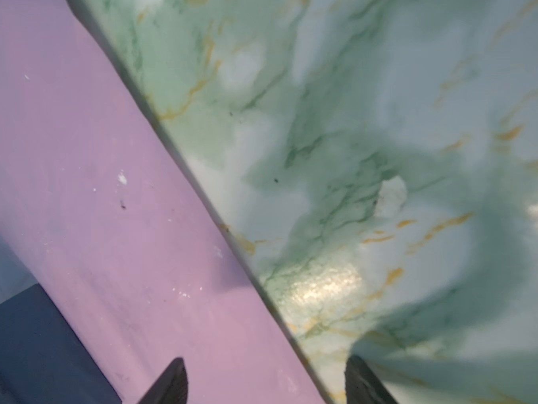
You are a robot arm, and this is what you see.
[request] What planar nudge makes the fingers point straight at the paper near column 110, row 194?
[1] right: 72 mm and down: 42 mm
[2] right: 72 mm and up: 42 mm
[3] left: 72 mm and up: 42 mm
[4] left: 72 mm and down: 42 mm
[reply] 3
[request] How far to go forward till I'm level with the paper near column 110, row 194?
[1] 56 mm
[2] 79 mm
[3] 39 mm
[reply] 1
